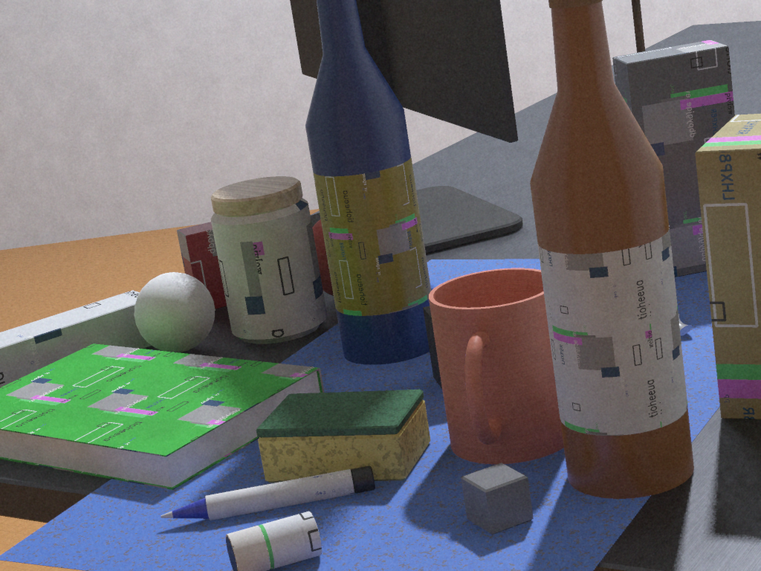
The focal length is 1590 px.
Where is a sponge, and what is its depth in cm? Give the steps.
Location: (344, 434)
Edges: (258, 440), (429, 434)
Apparent size = √((429 - 258)² + (440 - 434)²) = 171 px
Real size ≈ 11.2 cm
Distance = focal length × real size / apparent size = 1590 × 11.2 / 171 = 104.1 cm
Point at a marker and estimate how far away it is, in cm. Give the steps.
Location: (278, 494)
Edges: (161, 516), (373, 477)
Apparent size = √((373 - 161)² + (516 - 477)²) = 216 px
Real size ≈ 13.3 cm
Distance = focal length × real size / apparent size = 1590 × 13.3 / 216 = 97.9 cm
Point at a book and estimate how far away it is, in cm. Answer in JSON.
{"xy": [143, 412], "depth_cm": 112.3}
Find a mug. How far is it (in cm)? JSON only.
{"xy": [496, 366], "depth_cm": 98.2}
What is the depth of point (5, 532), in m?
2.708
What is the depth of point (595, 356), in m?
0.904
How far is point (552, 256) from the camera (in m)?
0.902
